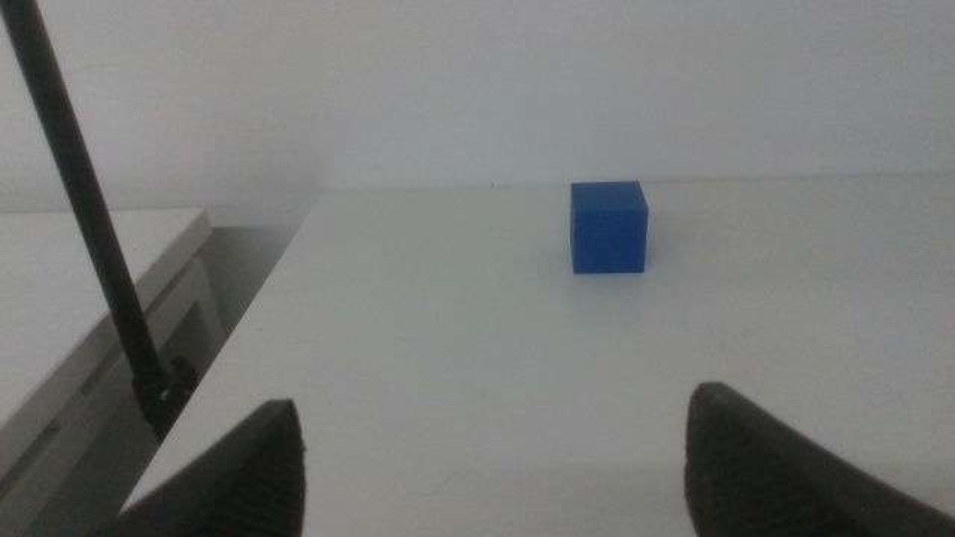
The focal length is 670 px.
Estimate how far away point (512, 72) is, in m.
0.576
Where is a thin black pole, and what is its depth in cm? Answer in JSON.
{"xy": [124, 319], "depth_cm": 44.3}
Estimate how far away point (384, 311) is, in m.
0.458
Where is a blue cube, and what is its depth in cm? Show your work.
Position in the image: (608, 203)
Edge pixels: (609, 182), (609, 272)
Size in the image = 272 - 182 = 90 px
Actual size ≈ 6.5 cm
Distance = focal length · actual size / size in the image = 670 · 6.5 / 90 = 48.4 cm
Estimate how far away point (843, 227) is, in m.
0.523
